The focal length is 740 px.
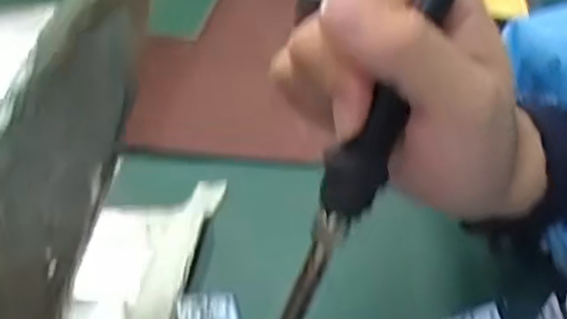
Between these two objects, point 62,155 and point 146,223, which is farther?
point 146,223

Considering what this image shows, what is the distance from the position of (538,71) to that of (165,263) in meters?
0.187

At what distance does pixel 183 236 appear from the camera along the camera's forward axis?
1.196 feet

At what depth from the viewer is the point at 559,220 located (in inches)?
11.71

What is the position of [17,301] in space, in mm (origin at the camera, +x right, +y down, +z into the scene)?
(-94, 50, 290)

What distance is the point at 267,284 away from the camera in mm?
423

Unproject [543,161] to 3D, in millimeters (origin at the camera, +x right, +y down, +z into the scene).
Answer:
(101, 1, 276)

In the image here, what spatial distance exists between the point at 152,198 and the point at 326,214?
18.5 centimetres

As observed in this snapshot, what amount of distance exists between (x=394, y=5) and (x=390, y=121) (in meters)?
0.037

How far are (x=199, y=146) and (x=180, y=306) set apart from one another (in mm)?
243

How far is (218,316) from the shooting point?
0.324 metres

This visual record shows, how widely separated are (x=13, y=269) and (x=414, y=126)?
0.516 feet

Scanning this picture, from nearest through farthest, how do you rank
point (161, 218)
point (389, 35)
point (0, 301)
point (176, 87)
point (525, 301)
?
point (389, 35) < point (0, 301) < point (525, 301) < point (161, 218) < point (176, 87)

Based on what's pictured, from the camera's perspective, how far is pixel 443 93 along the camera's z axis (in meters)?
0.226

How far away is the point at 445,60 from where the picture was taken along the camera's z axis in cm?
22.5

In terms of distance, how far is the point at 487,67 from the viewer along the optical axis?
0.233 meters

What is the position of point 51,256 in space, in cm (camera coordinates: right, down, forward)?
(-8.7, 3.6, 30.2)

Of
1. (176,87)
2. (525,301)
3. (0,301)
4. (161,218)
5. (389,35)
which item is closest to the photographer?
(389,35)

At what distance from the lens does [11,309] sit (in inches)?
11.32

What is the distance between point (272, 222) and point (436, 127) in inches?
7.69

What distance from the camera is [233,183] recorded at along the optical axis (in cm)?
41.2

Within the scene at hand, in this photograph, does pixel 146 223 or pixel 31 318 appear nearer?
pixel 31 318

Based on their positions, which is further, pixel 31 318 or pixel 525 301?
pixel 525 301
